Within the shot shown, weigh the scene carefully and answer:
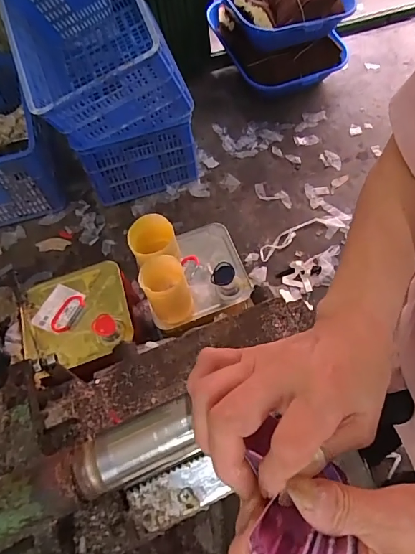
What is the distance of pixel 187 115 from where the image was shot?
136.6 cm

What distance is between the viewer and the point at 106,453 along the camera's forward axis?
0.284 meters

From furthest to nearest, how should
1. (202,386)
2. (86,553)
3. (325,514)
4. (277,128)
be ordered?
(277,128), (86,553), (202,386), (325,514)

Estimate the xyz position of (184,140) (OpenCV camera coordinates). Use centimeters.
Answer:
(-7.9, -50.2, 145.5)

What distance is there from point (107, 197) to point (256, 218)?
56.4 cm

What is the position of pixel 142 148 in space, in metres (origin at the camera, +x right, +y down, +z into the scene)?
(-0.220, -0.455, 1.416)

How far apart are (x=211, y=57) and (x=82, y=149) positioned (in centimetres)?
105.6

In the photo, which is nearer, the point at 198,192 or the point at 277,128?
the point at 198,192

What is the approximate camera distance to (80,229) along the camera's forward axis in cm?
156.5

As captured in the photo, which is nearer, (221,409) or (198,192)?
(221,409)

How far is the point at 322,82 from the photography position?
185.9 centimetres

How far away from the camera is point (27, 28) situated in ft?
4.560

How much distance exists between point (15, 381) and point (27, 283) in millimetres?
1232

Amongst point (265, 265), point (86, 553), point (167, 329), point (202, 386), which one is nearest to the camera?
point (202, 386)

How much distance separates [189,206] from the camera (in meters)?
1.562

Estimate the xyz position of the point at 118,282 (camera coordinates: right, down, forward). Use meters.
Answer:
(-0.214, 0.007, 1.045)

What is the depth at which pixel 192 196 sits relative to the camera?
1578mm

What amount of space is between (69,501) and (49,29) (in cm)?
168.1

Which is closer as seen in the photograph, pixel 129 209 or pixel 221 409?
pixel 221 409

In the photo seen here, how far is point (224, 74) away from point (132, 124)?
0.892 metres

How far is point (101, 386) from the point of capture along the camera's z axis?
343 mm

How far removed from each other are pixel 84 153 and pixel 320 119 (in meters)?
1.080

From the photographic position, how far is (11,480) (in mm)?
281
